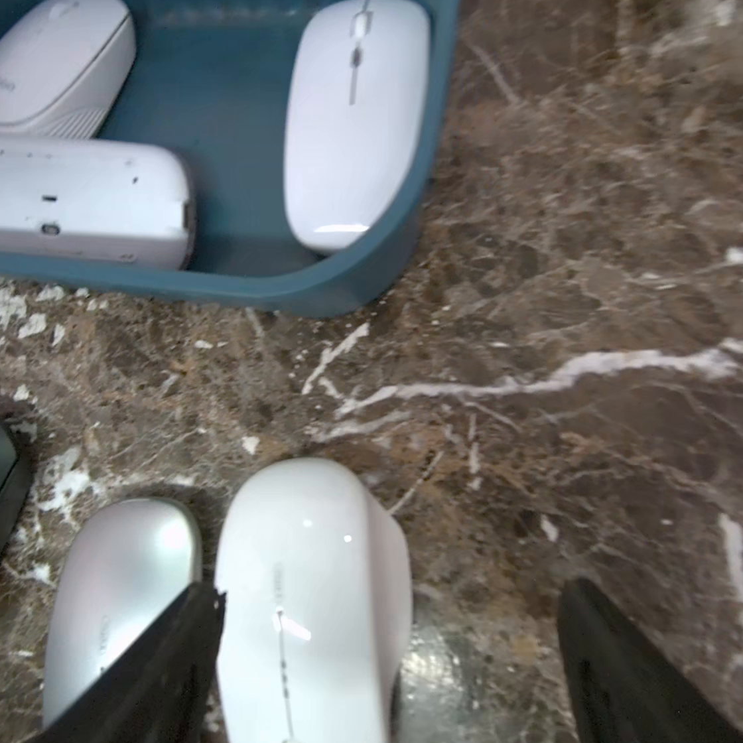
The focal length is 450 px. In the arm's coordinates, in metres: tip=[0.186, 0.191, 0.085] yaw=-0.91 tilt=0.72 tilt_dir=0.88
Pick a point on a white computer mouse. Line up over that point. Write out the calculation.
White computer mouse: pixel (314, 556)
Going straight down, the gripper lands at: (423, 549)
Gap right in the image ~ -0.032 m
Gap up in the image ~ 0.001 m
Image right, in the arm's axes = (cos(yaw), sin(yaw)) = (cos(-0.91), sin(-0.91)) = (0.614, -0.790)
Image up, in the arm's axes = (-sin(yaw), cos(yaw)) = (0.790, 0.614)
Move = gap right * image right + gap up * image up = -0.032 * (0.614, -0.790) + 0.001 * (0.790, 0.614) = (-0.019, 0.026) m
Target = tip + move = (0.186, 0.191) + (-0.019, 0.026) = (0.167, 0.217) m
Distance to move = sqrt((-0.019)**2 + 0.026**2) = 0.032 m
Already lined up (within 0.02 m)? 0.032 >= 0.02, so no
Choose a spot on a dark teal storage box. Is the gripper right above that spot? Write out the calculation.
Dark teal storage box: pixel (221, 12)
Going straight down, the gripper lands at: (423, 549)
Gap right in the image ~ -0.094 m
Gap up in the image ~ 0.234 m
Image right, in the arm's axes = (cos(yaw), sin(yaw)) = (cos(-0.91), sin(-0.91)) = (0.614, -0.790)
Image up, in the arm's axes = (-sin(yaw), cos(yaw)) = (0.790, 0.614)
Move = gap right * image right + gap up * image up = -0.094 * (0.614, -0.790) + 0.234 * (0.790, 0.614) = (0.127, 0.218) m
Target = tip + move = (0.186, 0.191) + (0.127, 0.218) = (0.313, 0.409) m
Distance to move = sqrt(0.127**2 + 0.218**2) = 0.252 m
Lined up (within 0.02 m)? 0.252 >= 0.02, so no
